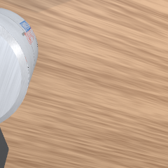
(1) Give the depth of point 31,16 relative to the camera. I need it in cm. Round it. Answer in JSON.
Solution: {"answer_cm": 28}
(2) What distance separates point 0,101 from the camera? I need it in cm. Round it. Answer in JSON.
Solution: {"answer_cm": 19}
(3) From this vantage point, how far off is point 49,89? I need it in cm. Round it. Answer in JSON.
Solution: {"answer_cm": 30}
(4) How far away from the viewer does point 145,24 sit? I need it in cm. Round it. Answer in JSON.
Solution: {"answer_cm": 29}
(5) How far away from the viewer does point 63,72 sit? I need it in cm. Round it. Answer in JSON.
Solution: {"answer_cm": 30}
